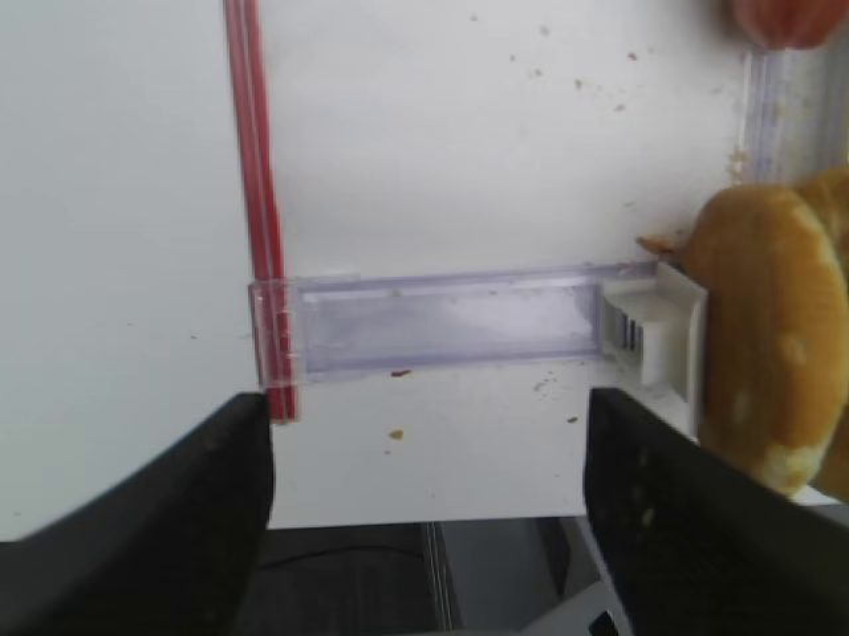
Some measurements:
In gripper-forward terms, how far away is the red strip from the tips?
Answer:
about 11 cm
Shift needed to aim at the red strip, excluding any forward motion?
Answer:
5 cm left, 1 cm up
